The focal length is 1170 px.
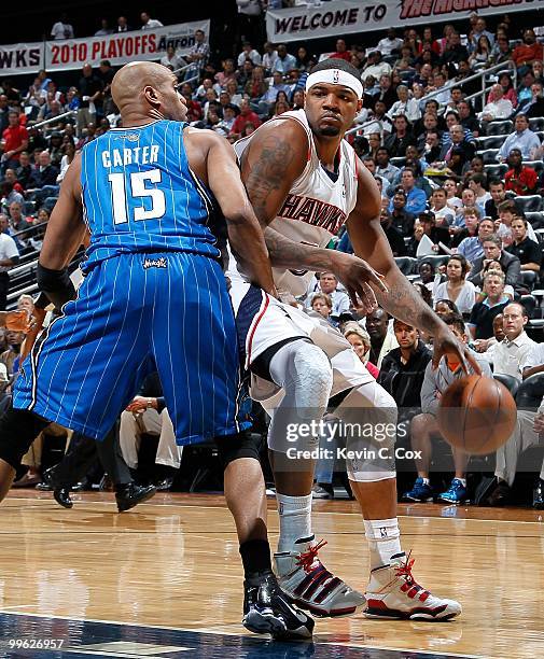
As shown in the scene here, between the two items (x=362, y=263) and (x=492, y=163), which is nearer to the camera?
(x=362, y=263)

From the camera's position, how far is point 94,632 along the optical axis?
314 cm

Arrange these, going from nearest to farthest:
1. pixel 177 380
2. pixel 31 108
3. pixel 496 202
1. pixel 177 380
2. pixel 496 202
3. pixel 31 108

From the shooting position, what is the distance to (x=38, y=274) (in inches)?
141

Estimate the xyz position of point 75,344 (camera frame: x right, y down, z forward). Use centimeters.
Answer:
(-55, 4, 327)

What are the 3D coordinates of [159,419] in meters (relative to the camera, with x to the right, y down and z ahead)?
(-0.92, 0.74, 9.62)

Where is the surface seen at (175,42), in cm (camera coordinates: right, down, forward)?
(-170, -504, 2056)

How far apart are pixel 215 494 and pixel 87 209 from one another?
6.33 meters

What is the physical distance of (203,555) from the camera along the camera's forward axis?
536 cm

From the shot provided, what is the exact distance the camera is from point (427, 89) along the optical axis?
15.3 metres

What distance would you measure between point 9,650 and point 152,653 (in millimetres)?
349

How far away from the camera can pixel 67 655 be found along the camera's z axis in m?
2.74

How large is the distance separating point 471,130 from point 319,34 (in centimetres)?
537

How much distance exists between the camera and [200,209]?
11.1 feet

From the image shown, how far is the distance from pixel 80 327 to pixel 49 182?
15.6 m

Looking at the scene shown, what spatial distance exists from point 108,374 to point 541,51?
41.1 ft

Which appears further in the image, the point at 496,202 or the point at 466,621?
the point at 496,202

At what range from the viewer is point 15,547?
5.66 meters

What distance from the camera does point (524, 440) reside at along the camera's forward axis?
8.16 m

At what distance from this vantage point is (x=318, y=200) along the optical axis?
154 inches

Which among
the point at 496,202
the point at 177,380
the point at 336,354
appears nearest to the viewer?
the point at 177,380

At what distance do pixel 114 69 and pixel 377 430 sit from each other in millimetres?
18284

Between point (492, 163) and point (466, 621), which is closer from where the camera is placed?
point (466, 621)
